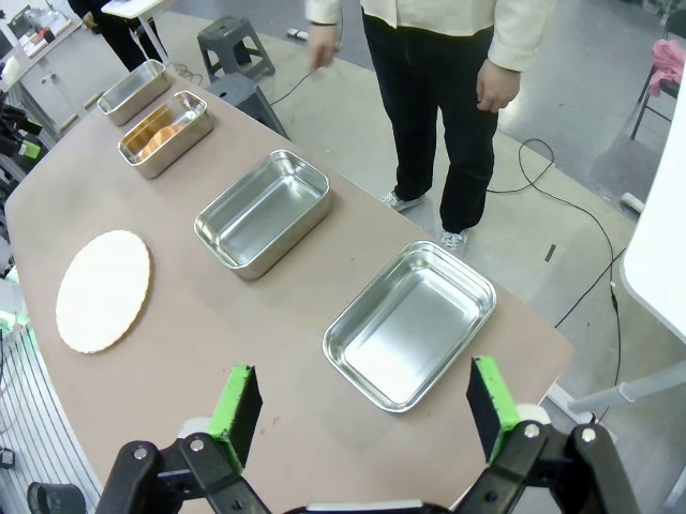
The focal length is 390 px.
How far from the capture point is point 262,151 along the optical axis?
2.128 ft

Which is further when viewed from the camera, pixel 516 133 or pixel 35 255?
pixel 516 133

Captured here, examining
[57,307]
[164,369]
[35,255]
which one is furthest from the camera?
[35,255]

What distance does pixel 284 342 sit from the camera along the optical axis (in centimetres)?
48.6

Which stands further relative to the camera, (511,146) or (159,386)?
(511,146)

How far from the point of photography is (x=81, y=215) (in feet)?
2.207

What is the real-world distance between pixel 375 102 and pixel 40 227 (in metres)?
1.735

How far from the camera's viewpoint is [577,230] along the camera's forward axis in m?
1.420

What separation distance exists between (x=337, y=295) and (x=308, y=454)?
206 millimetres

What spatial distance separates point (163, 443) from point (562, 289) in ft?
4.605

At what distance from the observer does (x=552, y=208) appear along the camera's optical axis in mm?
1489

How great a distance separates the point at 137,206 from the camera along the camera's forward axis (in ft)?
2.127

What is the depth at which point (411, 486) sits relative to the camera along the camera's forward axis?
38.1cm

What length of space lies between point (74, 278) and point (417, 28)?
0.839m

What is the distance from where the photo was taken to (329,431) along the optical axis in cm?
42.6

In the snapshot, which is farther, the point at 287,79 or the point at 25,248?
the point at 287,79

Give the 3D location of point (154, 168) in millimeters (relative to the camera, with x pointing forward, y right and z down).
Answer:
(651, -354, -180)

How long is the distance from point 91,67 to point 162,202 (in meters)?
2.750

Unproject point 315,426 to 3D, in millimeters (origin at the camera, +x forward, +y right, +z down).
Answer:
(431, -33, 192)

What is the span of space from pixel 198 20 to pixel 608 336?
12.649 ft

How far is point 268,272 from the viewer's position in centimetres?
53.7

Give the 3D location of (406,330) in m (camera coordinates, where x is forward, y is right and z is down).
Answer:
(0.467, 0.077, 0.081)

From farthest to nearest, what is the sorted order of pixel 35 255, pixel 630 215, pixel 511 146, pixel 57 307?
1. pixel 511 146
2. pixel 630 215
3. pixel 35 255
4. pixel 57 307
